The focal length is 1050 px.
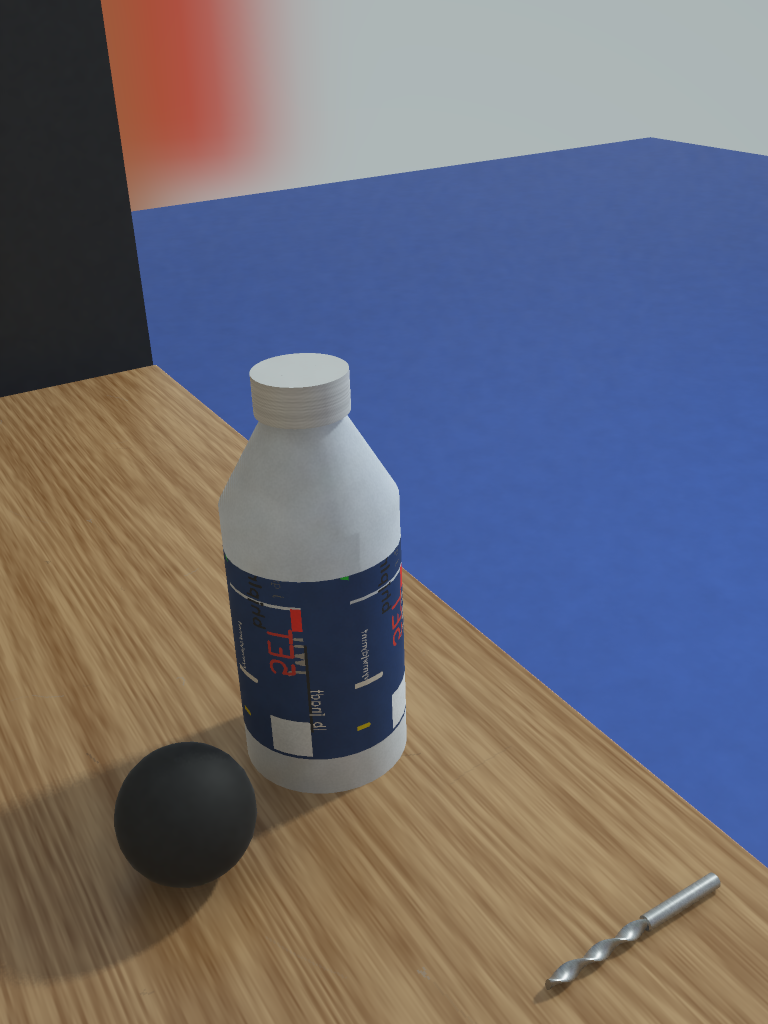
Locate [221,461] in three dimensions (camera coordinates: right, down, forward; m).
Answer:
(-0.093, -0.029, 0.596)

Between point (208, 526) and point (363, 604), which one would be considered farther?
point (208, 526)

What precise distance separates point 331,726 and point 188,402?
1.248 feet

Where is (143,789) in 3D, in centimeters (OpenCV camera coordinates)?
(-7.0, 8.1, 30.4)

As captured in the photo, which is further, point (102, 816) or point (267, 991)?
point (102, 816)

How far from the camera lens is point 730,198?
4530 millimetres

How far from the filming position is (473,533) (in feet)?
6.510

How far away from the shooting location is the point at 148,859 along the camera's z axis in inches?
11.85

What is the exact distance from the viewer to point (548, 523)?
2.009 metres

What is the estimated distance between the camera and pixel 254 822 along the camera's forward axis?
31.7 centimetres

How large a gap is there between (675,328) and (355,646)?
2.867 metres

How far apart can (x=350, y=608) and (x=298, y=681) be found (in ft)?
0.102

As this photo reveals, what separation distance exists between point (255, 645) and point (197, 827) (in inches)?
2.39

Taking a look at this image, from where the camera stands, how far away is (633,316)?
3.122m

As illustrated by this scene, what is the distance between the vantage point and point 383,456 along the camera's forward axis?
230.5 cm

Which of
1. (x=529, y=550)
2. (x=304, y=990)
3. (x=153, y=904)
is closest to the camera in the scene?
(x=304, y=990)

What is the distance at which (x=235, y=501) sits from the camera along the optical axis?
32.0 cm
